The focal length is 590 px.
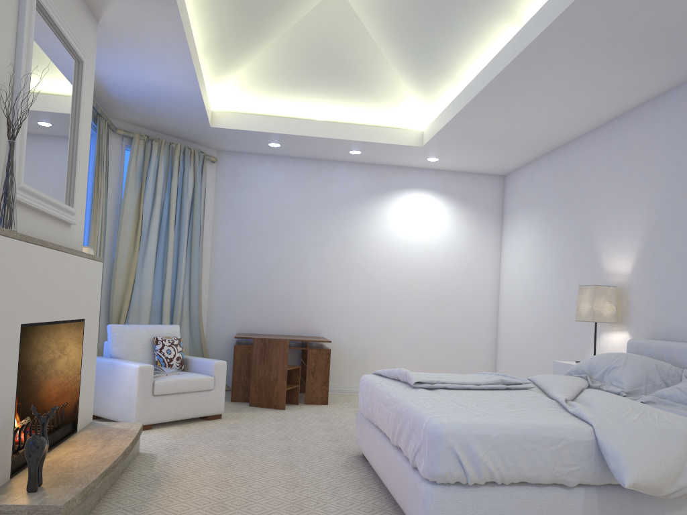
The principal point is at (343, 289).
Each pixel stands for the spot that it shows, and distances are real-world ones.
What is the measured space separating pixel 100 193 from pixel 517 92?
3.32m

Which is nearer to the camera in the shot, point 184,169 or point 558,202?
point 558,202

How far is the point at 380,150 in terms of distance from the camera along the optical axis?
19.4 ft

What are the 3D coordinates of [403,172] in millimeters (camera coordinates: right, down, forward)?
(659, -1288, 6517)

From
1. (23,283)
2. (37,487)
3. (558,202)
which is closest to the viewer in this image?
(37,487)

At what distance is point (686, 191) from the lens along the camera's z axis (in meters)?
3.78

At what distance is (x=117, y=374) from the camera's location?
4166 millimetres

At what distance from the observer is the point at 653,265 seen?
13.3 ft

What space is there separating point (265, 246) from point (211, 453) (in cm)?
308

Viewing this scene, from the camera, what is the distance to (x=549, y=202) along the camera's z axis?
5601 mm

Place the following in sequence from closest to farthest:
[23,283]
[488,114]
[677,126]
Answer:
1. [23,283]
2. [677,126]
3. [488,114]

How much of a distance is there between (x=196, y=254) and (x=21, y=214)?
132 inches

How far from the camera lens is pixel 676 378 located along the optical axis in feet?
11.2

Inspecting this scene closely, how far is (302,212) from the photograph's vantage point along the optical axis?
6350 mm

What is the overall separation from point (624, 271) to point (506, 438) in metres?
2.70

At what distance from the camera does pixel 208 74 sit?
4.93m

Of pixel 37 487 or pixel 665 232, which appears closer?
pixel 37 487

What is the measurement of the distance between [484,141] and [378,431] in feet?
10.8

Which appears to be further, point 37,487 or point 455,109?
point 455,109

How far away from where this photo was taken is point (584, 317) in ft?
14.4

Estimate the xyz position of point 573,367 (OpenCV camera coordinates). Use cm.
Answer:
(155, 52, 400)

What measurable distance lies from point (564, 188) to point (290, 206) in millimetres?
2735

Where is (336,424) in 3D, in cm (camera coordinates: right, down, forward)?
(-6, 106, 468)
